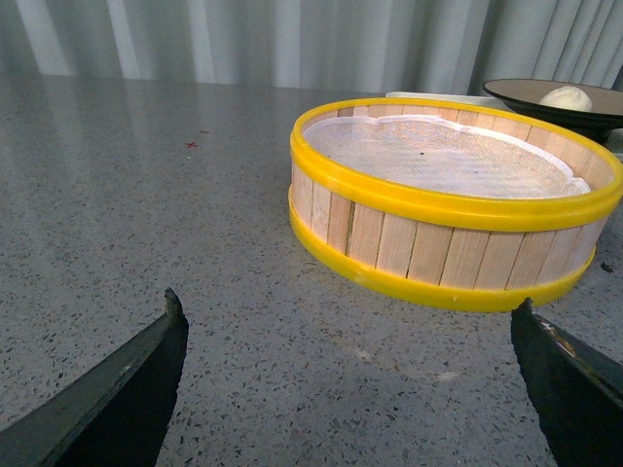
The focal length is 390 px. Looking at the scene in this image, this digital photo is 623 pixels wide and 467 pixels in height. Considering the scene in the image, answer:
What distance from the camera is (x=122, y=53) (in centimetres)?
70.3

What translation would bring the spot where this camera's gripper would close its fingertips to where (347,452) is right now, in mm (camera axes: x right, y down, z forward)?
(5, 59, 43)

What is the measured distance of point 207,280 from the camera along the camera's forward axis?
0.230 meters

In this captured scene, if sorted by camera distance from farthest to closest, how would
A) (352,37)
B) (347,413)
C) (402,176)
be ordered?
1. (352,37)
2. (402,176)
3. (347,413)

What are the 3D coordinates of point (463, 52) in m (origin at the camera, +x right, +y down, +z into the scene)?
(0.269, -0.330, 0.678)

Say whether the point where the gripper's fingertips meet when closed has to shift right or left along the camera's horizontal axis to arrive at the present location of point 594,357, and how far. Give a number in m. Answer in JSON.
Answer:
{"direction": "right", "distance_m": 0.049}

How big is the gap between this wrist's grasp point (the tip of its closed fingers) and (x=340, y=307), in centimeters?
11.5

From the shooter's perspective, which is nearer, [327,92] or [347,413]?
[347,413]

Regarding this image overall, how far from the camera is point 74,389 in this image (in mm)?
68

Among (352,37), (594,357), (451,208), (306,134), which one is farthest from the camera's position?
(352,37)

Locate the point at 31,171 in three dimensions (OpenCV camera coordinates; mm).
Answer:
(-257, -62, 354)

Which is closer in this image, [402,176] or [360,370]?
[360,370]

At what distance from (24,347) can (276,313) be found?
0.120 meters

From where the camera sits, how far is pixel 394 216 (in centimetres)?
19.9

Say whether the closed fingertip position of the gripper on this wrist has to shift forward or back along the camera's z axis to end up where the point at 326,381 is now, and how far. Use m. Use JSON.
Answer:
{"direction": "forward", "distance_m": 0.070}

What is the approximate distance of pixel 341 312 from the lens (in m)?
0.212

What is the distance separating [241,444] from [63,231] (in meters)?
0.210

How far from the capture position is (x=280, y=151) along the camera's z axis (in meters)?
0.427

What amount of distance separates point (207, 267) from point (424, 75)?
0.639 meters

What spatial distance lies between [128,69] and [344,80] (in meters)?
0.402

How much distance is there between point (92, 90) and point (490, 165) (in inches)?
25.39

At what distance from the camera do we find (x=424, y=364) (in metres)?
0.183

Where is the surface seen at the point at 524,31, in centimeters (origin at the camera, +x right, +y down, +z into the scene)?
(36.2, -35.3, 65.2)

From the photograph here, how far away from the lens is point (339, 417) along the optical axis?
0.157m

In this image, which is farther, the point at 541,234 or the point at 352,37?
the point at 352,37

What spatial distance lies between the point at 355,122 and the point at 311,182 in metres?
0.147

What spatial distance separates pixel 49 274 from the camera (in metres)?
0.228
